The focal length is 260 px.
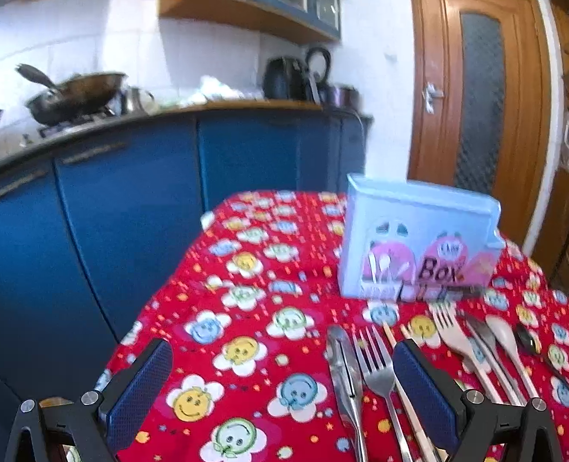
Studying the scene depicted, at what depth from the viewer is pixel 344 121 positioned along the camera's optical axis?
4.199 ft

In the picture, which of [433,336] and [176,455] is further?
[433,336]

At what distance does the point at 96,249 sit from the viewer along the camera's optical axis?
49.9 cm

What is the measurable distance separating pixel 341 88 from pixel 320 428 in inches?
61.67

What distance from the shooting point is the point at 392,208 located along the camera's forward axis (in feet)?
0.693

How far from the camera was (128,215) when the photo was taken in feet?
1.822

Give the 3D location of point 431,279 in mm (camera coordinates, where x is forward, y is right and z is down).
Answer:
(233, 149, 45)

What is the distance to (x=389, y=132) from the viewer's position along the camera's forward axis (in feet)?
4.873

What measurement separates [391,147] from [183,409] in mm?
1691

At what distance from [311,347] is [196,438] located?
11.2 cm

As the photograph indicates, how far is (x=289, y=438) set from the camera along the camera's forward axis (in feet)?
0.406

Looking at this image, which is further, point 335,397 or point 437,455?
point 335,397

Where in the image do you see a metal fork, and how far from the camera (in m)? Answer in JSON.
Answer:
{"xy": [377, 365], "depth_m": 0.173}

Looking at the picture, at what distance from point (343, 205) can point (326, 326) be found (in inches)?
12.55

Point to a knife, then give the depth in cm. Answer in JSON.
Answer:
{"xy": [345, 382], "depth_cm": 15.5}

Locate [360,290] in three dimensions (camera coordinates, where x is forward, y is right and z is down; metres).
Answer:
(0.249, 0.075, 0.058)

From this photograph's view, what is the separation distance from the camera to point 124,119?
0.468 meters

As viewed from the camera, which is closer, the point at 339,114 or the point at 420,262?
the point at 420,262

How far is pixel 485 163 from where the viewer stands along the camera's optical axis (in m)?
1.157
